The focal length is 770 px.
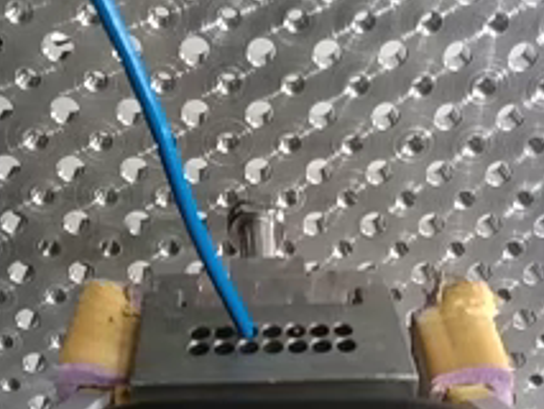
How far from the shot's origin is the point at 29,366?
0.939 feet

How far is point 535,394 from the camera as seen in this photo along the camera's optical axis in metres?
0.304

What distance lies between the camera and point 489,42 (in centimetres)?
23.3

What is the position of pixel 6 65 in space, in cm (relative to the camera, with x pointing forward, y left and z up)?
(22.9, 7.9, 4.1)

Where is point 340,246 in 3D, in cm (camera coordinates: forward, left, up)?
(26.9, -2.4, -1.5)

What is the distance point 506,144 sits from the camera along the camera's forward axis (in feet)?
0.820

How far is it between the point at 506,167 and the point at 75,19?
144mm

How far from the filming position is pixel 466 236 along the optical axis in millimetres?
266

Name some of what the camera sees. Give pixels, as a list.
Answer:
- thin blue cable (141,90)

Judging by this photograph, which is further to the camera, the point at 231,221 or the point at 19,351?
the point at 19,351

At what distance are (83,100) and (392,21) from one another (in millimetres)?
96

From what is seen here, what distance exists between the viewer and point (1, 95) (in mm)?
234

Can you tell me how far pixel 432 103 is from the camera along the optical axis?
0.792 feet

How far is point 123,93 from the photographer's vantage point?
23.4 cm

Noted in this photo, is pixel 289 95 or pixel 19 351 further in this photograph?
pixel 19 351

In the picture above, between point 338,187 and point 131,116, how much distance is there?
0.071 meters

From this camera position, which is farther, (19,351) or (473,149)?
(19,351)

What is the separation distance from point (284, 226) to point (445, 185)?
0.056 metres
